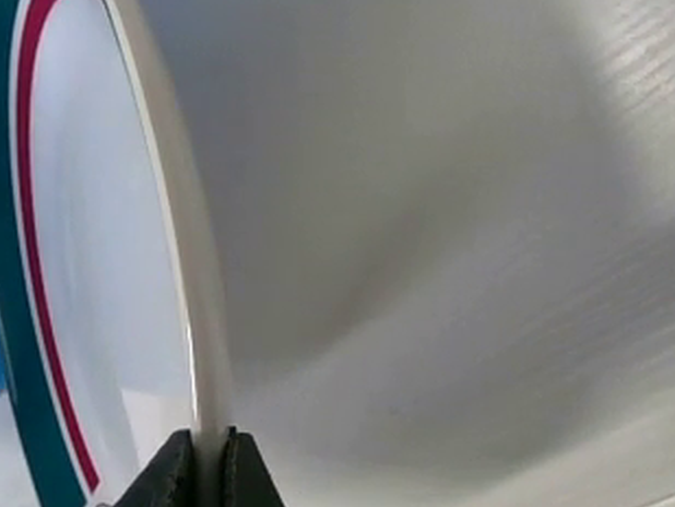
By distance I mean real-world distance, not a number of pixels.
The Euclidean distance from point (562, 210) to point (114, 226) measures 11.7 centimetres.
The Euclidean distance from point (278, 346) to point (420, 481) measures 6.5 centimetres.
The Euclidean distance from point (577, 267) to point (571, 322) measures 1.5 centimetres.
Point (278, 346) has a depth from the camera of 29.0 centimetres.
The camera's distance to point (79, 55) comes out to 18.8 centimetres.
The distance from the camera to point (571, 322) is 23.9 centimetres.
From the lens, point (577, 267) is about 23.5 centimetres away.
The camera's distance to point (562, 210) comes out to 23.4 centimetres.
